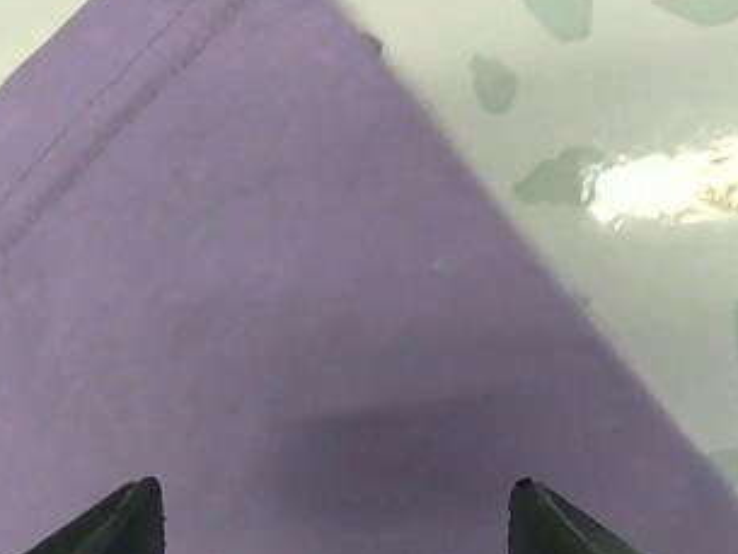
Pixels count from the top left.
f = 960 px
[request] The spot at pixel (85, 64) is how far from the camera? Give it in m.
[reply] about 0.173 metres
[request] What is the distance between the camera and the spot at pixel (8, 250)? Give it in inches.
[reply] about 7.0 inches
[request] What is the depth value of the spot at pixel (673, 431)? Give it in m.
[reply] about 0.165 metres
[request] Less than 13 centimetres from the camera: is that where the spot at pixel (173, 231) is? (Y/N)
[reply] N
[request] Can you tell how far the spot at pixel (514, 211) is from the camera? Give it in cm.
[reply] about 16.6 centimetres
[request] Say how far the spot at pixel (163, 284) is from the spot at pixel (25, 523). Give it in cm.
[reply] about 5.6 centimetres
